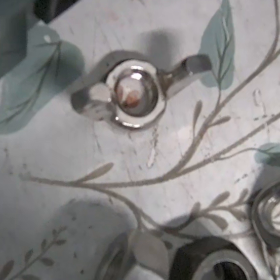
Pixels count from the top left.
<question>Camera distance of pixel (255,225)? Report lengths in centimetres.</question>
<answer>roughly 10.9 centimetres</answer>
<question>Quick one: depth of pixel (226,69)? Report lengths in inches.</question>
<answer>roughly 4.5 inches</answer>
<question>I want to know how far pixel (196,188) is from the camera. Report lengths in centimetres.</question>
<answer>roughly 10.9 centimetres</answer>
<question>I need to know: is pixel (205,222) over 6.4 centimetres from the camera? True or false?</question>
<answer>true</answer>
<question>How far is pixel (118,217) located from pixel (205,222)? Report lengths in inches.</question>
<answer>roughly 1.2 inches</answer>
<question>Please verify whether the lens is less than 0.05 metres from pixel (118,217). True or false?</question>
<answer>false</answer>
